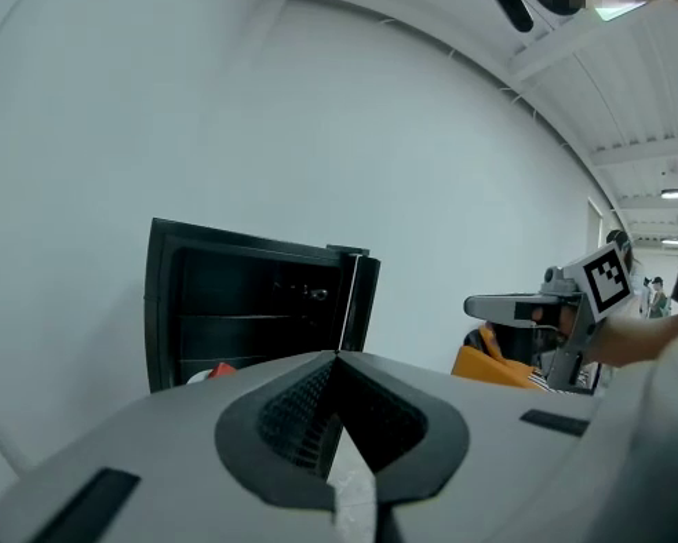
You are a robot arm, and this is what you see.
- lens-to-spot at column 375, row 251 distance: 113.2 centimetres
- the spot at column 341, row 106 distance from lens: 96.4 centimetres
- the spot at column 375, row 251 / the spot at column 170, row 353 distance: 101.2 centimetres
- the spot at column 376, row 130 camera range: 103.0 centimetres
